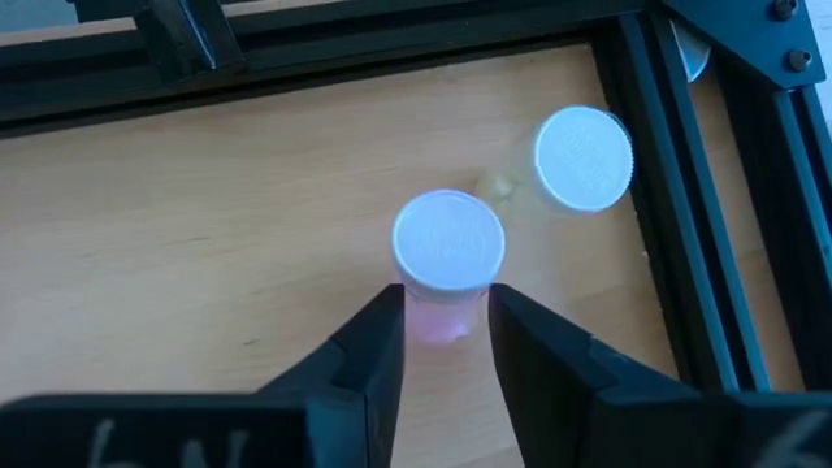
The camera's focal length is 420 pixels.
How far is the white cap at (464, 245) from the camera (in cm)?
9.8
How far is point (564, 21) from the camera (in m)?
0.157
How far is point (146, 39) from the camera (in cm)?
12.6
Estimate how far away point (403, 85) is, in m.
0.166
